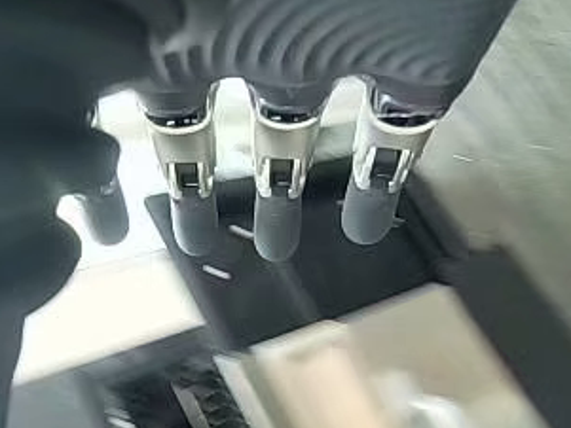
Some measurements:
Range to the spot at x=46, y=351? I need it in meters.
0.582
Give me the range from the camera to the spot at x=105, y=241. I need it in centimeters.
16.6
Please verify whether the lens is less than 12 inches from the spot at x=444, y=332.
No.
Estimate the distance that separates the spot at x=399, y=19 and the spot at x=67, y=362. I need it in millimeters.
584
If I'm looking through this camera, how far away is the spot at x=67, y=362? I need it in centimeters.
58.5
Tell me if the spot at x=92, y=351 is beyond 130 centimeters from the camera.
No.
